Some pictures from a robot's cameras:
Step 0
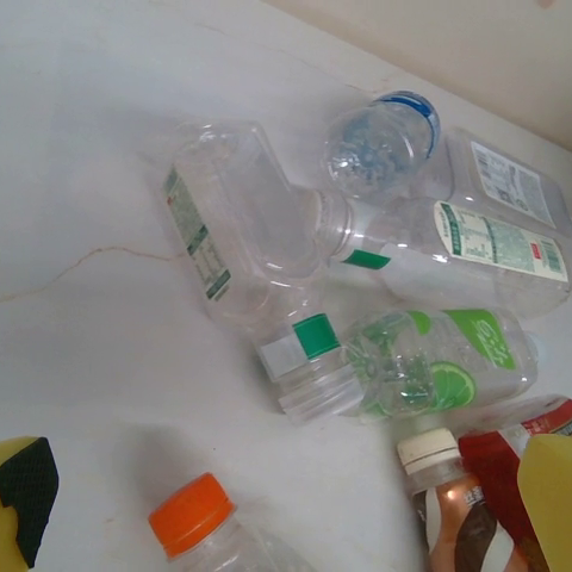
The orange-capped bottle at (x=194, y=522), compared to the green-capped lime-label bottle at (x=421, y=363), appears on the left side in the image.
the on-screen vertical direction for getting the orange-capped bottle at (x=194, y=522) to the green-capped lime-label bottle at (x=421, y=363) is up
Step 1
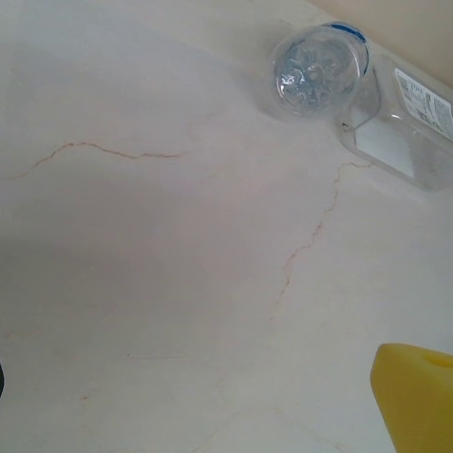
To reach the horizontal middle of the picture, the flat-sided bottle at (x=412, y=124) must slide left.
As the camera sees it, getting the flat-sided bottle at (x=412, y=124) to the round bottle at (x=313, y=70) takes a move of 9 centimeters to the left, 3 centimeters up and 3 centimeters back.
